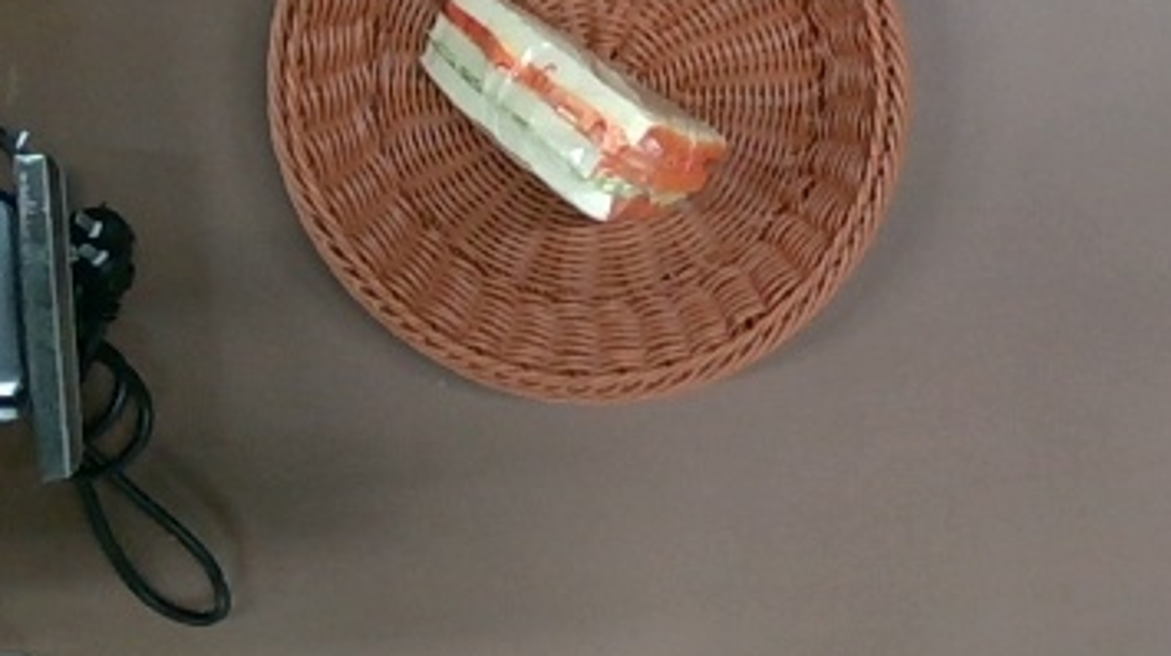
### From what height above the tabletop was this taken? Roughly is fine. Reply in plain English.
The camera is 646 mm above the tabletop.

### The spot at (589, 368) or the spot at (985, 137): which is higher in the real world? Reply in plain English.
The one that's higher is the spot at (589, 368).

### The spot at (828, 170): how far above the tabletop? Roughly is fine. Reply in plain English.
Measured up from the tabletop, the spot at (828, 170) is at 32 mm.

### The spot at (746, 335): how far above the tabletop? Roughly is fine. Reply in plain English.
Measured up from the tabletop, the spot at (746, 335) is at 51 mm.

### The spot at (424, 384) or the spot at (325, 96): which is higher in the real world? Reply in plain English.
The one that's higher is the spot at (325, 96).

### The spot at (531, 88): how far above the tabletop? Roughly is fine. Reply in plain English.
Relative to the tabletop, the height of the spot at (531, 88) is 95 mm.

